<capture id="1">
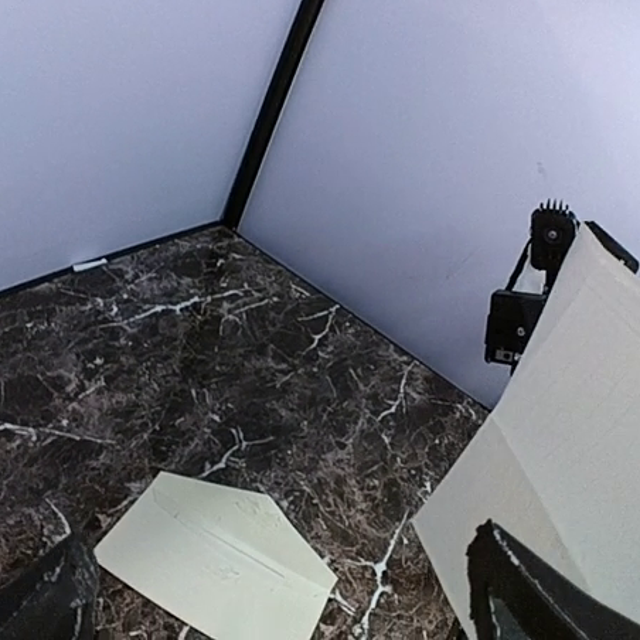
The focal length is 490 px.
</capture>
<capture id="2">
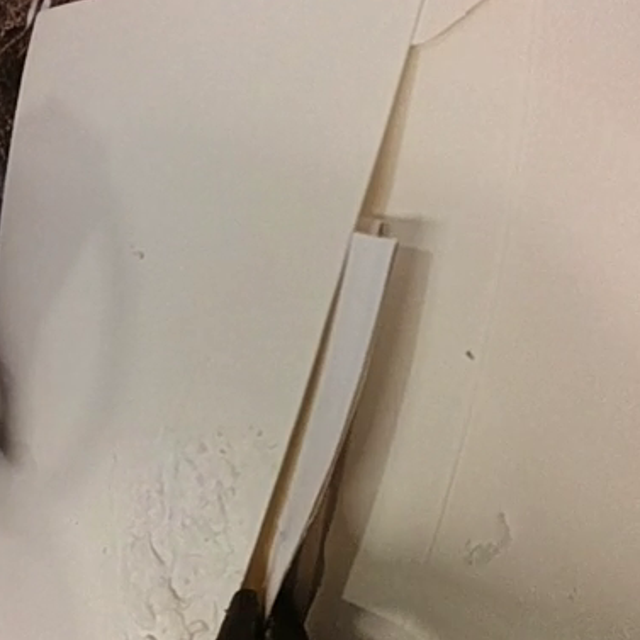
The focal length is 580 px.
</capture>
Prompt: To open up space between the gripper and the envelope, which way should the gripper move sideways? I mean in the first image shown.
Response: right

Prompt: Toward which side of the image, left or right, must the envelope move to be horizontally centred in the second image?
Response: left

